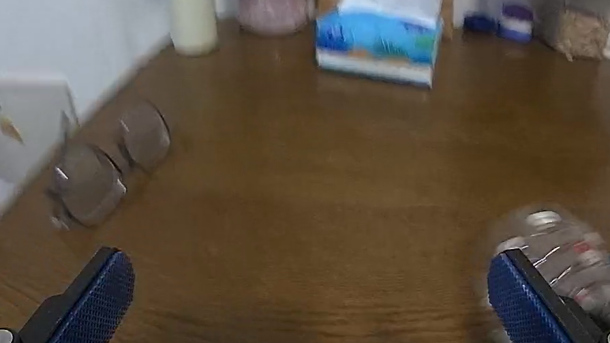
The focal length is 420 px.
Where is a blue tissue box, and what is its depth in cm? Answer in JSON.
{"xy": [367, 44], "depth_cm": 44.6}
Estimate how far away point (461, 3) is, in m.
0.647
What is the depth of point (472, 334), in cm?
19.5
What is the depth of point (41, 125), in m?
0.880
